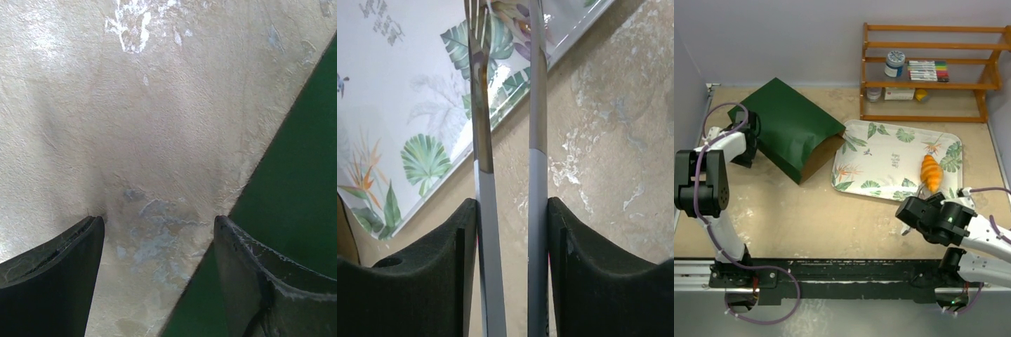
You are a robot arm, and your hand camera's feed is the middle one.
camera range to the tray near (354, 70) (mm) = 328
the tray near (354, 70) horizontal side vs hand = left
